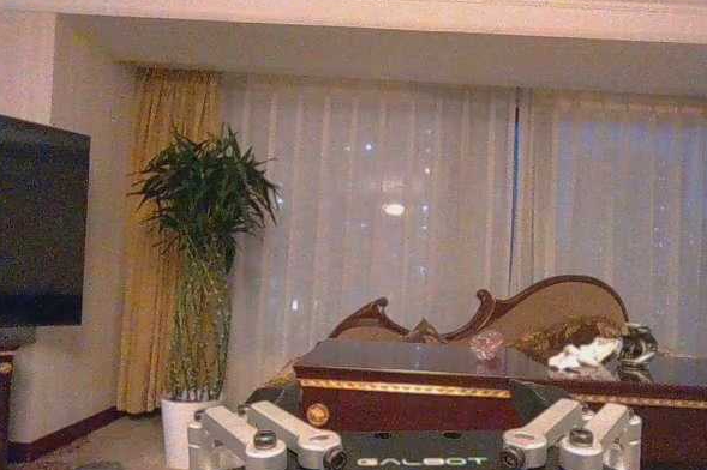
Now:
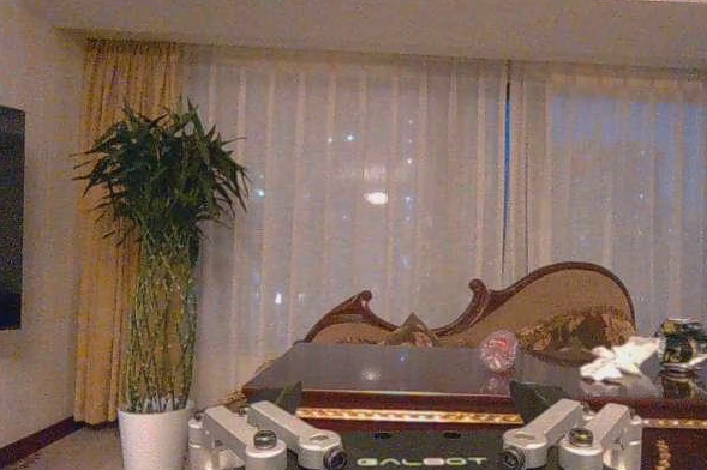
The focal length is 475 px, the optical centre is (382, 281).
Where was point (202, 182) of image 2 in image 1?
[239, 199]
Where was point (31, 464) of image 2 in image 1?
[83, 446]
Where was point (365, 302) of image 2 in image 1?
[381, 308]
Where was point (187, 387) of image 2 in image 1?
[221, 381]
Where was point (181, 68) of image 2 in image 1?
[219, 94]
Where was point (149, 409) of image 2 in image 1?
[188, 398]
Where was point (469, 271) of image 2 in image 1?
[479, 281]
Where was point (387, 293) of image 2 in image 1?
[401, 300]
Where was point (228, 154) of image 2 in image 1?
[261, 173]
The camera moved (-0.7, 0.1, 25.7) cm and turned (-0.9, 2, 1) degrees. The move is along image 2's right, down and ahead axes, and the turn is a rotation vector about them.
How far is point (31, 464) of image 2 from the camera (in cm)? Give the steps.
Match in image 1: (83, 446)
Lens distortion: small
Corrected for the turn = (83, 446) rotated by (0.9, -2, -1) degrees = (64, 447)
Shift in x = 64 - 31 = 33 px
Pixels from centre = 64 - 382 = -318 px
Depth = (focal length × move right - pixels from centre × move ahead) / shift = (475 × (-0.7) - (-318) × 25.7) / 33 = (-332.5 - (-8172.6)) / 33 = 7840.1 / 33 = 237.6 cm
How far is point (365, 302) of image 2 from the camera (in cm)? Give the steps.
Match in image 1: (381, 308)
Lens distortion: small
Corrected for the turn = (381, 308) rotated by (0.9, -2, -1) degrees = (365, 301)
Shift in y = 301 - 302 = -1 px, too small to triangulate
Estimated depth ≈ 241.9 cm
